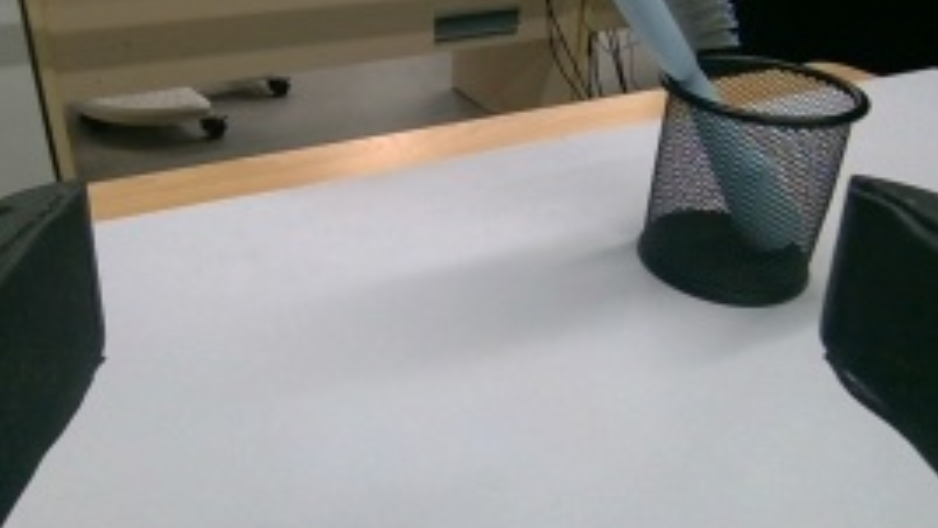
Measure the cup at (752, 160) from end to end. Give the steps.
Physical size ≈ 12.7 cm
Edge pixels: (726, 303), (771, 59)
Apparent size = sqrt((771 - 726)^2 + (303 - 59)^2) = 248 px
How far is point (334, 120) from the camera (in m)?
2.193
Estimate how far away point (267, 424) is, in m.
0.293
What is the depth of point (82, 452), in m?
0.279
